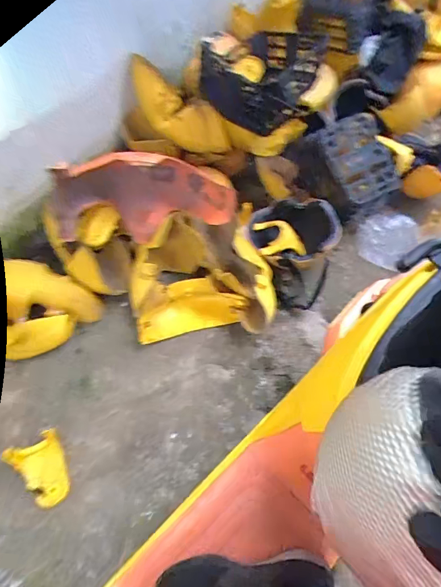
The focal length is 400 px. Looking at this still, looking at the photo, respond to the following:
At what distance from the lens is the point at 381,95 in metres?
1.491

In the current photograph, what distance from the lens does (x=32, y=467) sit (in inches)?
37.69

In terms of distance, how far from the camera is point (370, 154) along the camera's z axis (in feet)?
4.115

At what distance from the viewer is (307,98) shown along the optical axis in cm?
128.4

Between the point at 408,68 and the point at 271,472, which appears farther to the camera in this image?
the point at 408,68

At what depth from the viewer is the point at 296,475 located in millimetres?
710

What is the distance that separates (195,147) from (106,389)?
2.527 feet

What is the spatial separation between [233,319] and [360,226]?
607 millimetres

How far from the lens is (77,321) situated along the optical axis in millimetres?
1131

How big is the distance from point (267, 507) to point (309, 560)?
10.2cm

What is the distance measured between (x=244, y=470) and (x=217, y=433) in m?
0.343

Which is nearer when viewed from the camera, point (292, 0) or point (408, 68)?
point (292, 0)

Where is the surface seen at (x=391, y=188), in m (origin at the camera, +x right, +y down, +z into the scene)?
(0.555, -0.340, 1.293)

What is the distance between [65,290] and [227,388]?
528mm

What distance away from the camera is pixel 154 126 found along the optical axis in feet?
3.912

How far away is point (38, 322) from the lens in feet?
3.418

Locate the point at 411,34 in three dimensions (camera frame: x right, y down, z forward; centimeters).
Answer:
(73.8, -100.1, 153.9)

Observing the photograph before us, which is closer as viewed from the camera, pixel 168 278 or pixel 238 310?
pixel 238 310

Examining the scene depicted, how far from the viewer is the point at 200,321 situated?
3.821 feet

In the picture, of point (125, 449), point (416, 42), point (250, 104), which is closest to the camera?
point (125, 449)

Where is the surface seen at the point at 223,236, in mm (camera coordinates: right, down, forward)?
(8, -168, 1176)

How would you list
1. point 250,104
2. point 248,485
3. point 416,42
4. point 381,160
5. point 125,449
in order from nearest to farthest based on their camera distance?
point 248,485
point 125,449
point 250,104
point 381,160
point 416,42

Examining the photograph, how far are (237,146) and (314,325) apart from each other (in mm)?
612
